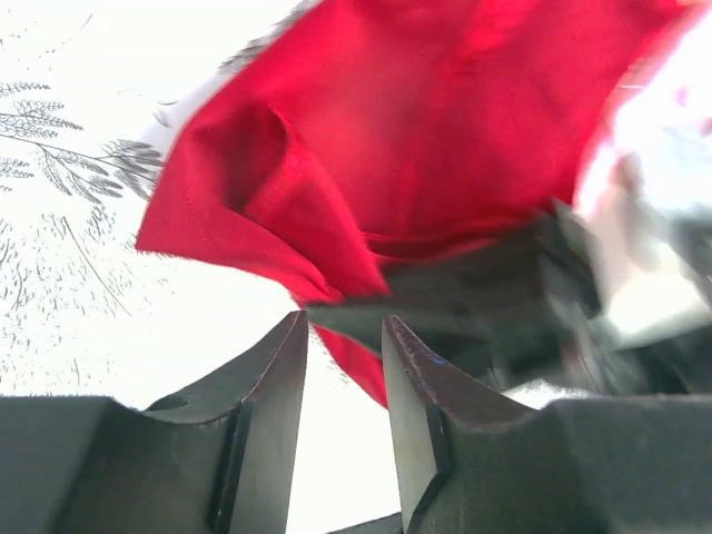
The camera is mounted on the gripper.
Question: Give me the range from the camera to the point at (220, 290). Answer in a sentence.
Answer: The distance from the camera to the point at (220, 290) comes out to 8.0 inches.

Question: Estimate the distance from the camera to the point at (475, 210). Answer in a sentence.
Answer: Seen from the camera, the point at (475, 210) lies at a depth of 10.6 inches.

Question: What's the z-distance of the point at (111, 128) from the camera? Answer in a sentence.
Answer: In camera coordinates, the point at (111, 128) has a depth of 5.6 inches.

Question: For my depth test, please say which of the point at (607, 265) and the point at (276, 461) is the farther object. Answer in a sentence.
Answer: Of the point at (607, 265) and the point at (276, 461), the camera is farther from the point at (607, 265).

